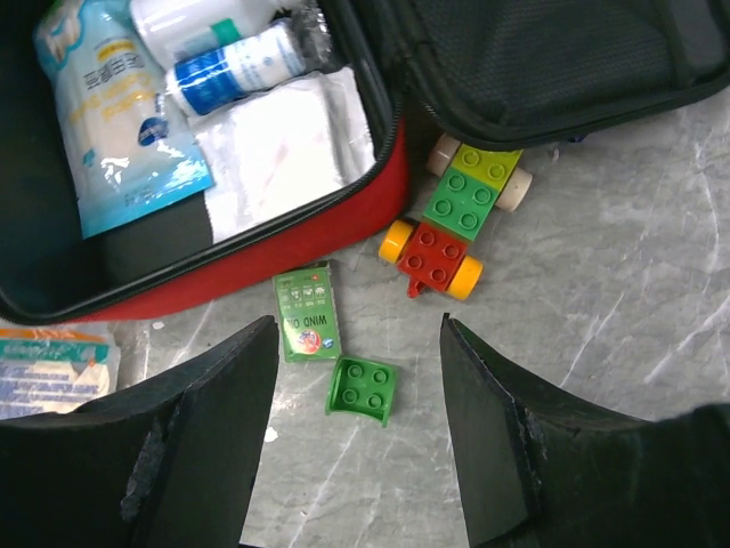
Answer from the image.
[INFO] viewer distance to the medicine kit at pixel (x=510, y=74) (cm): 21
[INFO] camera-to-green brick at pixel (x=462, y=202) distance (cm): 25
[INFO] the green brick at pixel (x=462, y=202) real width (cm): 3
